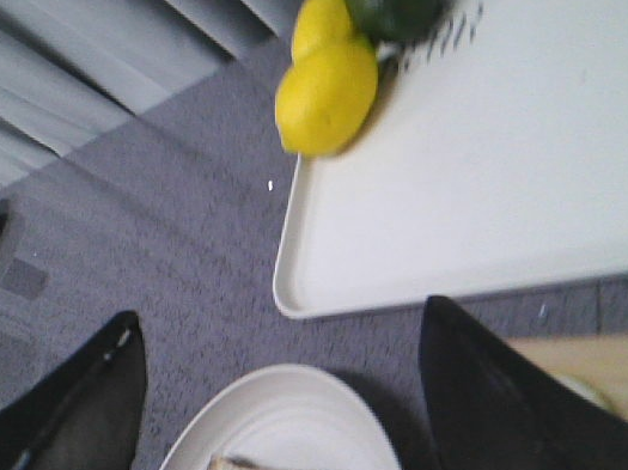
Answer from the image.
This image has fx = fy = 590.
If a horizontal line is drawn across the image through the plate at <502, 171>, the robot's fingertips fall below it.
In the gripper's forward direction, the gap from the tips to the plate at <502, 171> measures 0.204 m.
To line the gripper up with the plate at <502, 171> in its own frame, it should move 0.118 m right and 0.033 m down.
